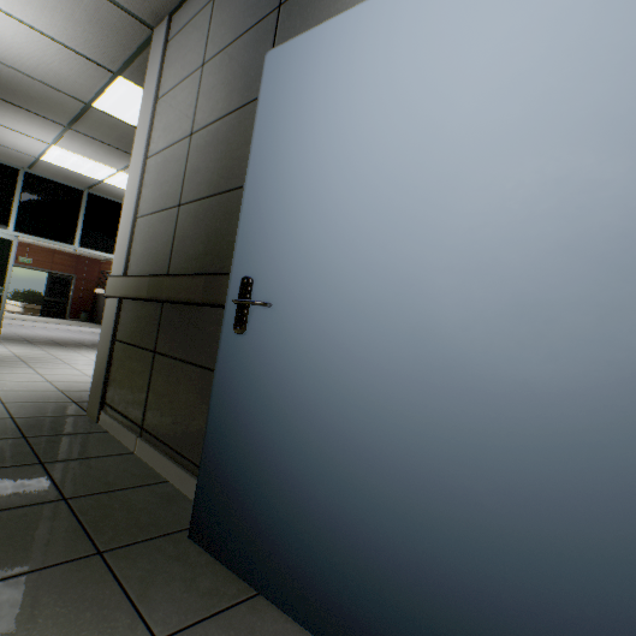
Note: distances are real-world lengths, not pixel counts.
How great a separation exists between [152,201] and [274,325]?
2.08m

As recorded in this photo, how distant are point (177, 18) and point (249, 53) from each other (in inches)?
56.8

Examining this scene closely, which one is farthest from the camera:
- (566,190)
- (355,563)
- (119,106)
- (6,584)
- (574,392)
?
(119,106)

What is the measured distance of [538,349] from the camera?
0.85 metres

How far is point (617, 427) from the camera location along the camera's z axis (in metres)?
0.74

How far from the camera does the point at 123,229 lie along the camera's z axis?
10.4ft

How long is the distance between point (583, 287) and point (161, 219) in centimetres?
263

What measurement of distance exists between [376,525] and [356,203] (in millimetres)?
947

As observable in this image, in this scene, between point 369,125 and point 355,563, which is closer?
point 355,563

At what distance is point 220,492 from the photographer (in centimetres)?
145

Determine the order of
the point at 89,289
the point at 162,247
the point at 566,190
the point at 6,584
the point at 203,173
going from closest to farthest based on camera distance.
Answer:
the point at 566,190
the point at 6,584
the point at 203,173
the point at 162,247
the point at 89,289

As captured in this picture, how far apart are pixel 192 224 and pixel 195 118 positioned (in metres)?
0.78

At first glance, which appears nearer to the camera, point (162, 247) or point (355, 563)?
point (355, 563)

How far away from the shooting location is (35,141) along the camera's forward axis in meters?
6.14

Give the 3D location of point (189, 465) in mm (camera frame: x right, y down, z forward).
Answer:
(-672, 775, 2034)

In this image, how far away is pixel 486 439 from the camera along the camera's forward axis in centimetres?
89

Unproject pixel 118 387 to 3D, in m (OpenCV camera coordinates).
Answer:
(-1.46, 0.51, 2.87)

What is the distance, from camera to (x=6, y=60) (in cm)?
413

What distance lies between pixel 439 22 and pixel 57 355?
281 inches

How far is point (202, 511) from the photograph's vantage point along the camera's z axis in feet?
4.93

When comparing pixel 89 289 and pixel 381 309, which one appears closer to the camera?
pixel 381 309

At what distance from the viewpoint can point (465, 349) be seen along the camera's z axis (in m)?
0.95

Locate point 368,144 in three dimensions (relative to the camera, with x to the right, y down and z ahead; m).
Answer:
(0.16, -0.55, 1.23)
